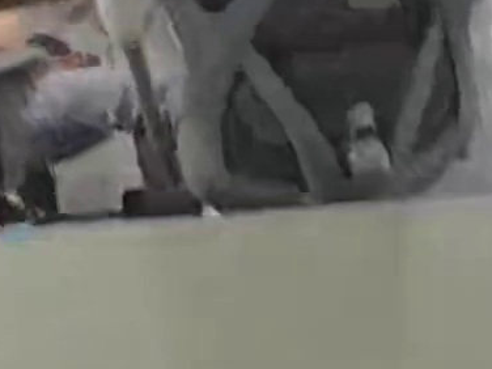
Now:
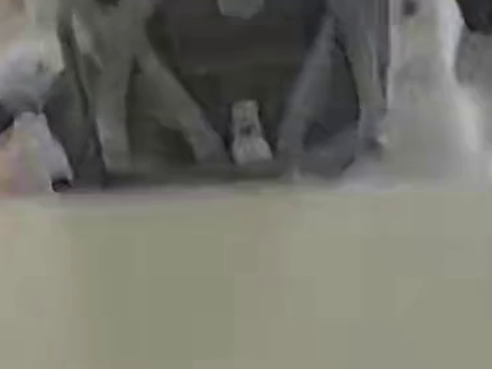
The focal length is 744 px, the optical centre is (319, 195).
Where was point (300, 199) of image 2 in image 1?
[399, 212]
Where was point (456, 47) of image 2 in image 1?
out of view
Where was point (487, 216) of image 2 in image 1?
out of view
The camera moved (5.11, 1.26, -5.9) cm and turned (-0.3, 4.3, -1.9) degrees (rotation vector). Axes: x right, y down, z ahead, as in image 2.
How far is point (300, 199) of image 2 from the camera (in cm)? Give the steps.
Same point in image 1: (399, 212)
Lens distortion: small
With the camera's turn undone = (399, 212) rotated by (0.3, -4.3, 1.9) degrees = (342, 210)
Shift in x = 342 - 300 = 42 px
Pixels from centre = 342 - 319 = 23 px
Depth = (focal length * move right - pixels from centre * move ahead) / shift = (744 * 5.11 - 23 * (-5.9)) / 42 = (3801.84 - (-135.7)) / 42 = 3937.54 / 42 = 93.8 cm
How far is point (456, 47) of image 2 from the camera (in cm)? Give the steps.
Same point in image 1: out of view, so can't triangulate
Depth: about 341.1 cm
